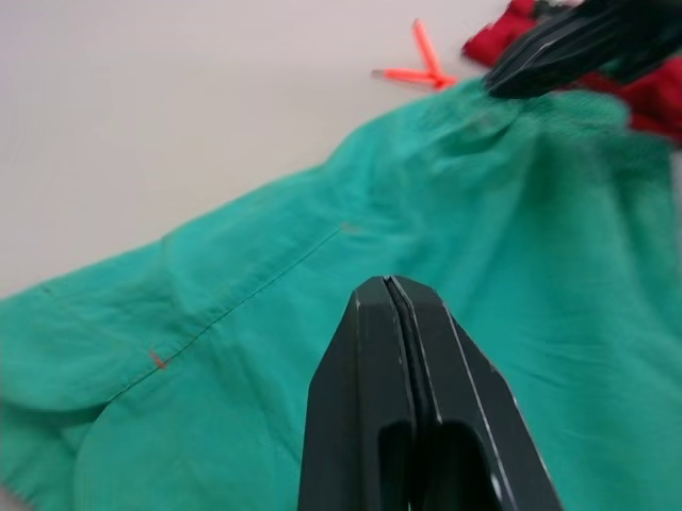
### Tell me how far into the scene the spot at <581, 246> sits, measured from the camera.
20.2 centimeters, roughly.

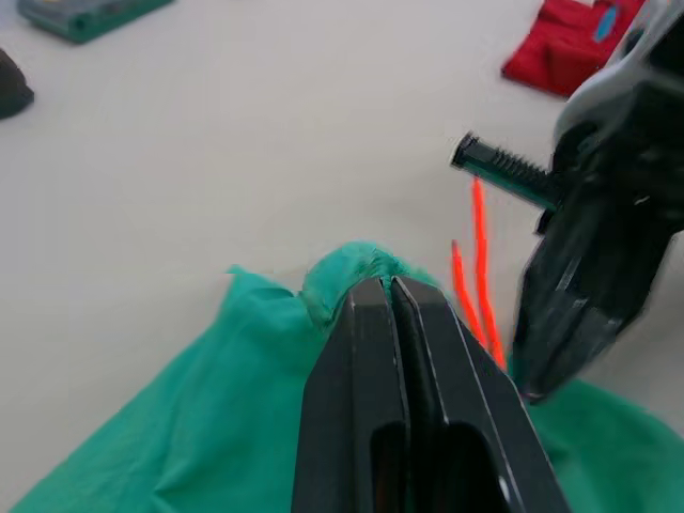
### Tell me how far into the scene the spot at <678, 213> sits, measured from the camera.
12.3 centimeters, roughly.

